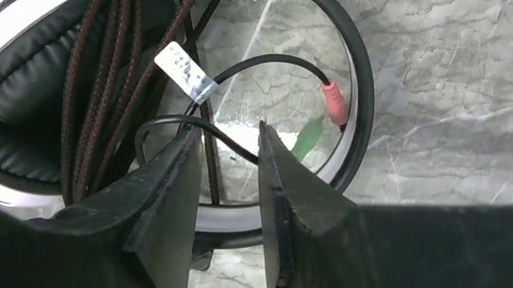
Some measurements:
### Suppose an object were set at the exact midpoint of the small white tag at (x=171, y=60) and the pink plug at (x=335, y=103). Would it show up left of the small white tag at (x=171, y=60) in the image?
No

### Leave the leftmost of the two items and take the other. Which one gets taken, the small white tag at (x=171, y=60) or the pink plug at (x=335, y=103)?
The pink plug

